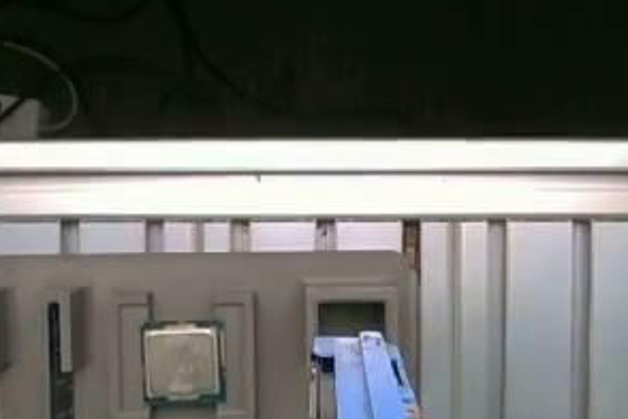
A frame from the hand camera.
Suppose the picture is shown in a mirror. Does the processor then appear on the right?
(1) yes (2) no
1
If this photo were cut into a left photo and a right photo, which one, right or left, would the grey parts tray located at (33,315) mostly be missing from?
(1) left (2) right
2
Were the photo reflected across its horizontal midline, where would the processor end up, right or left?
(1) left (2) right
1
